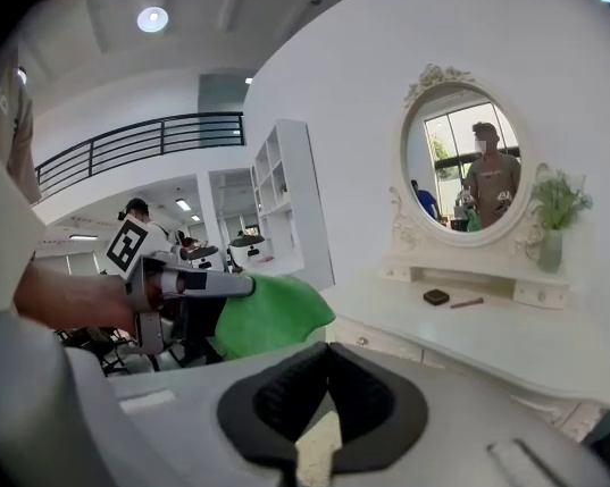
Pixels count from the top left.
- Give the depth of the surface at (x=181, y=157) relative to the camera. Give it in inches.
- Looking through the camera, the surface at (x=181, y=157) is about 100.3 in away.
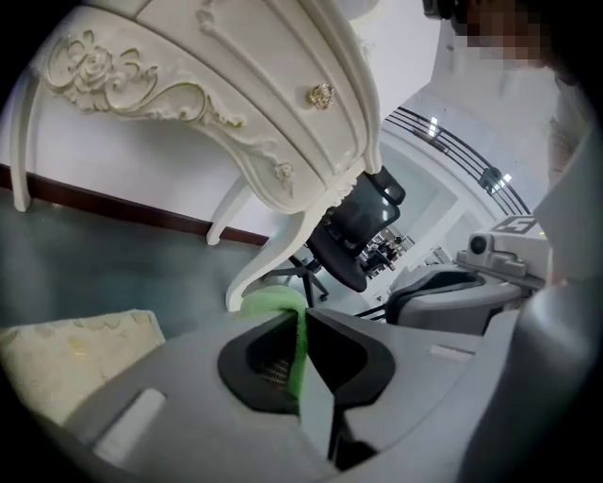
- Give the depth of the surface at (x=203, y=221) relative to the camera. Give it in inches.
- Looking through the camera, the surface at (x=203, y=221) is about 26.2 in away.
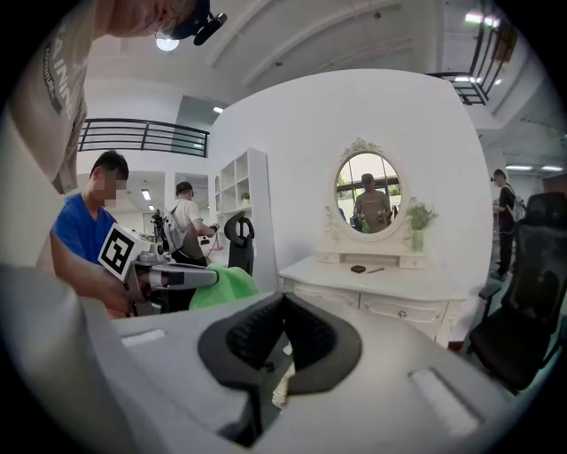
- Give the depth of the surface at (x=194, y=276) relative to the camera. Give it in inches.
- Looking through the camera, the surface at (x=194, y=276) is about 7.1 in away.
